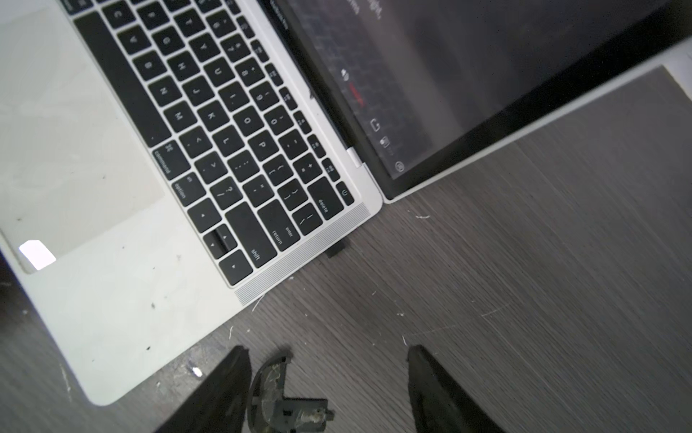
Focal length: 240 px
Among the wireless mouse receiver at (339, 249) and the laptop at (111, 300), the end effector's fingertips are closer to the wireless mouse receiver.
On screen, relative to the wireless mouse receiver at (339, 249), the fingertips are lower.
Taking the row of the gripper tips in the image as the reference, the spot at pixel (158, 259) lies above it.
